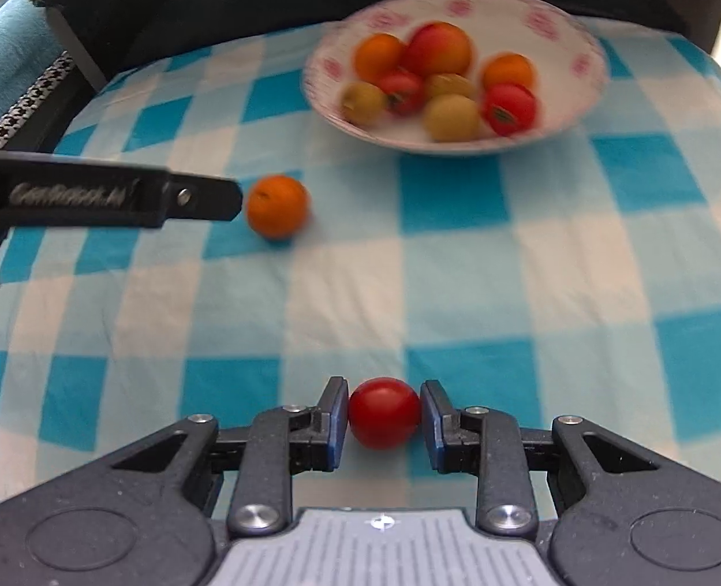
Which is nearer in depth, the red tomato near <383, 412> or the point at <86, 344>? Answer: The red tomato near <383, 412>
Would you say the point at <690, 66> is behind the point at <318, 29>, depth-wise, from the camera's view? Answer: Nope
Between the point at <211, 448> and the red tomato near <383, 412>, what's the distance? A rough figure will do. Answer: Approx. 6 centimetres
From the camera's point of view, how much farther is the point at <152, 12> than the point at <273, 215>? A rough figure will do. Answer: Approx. 11 centimetres
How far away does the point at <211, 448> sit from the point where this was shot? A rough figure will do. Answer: Approx. 8 centimetres
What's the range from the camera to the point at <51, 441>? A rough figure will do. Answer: Approx. 20 centimetres
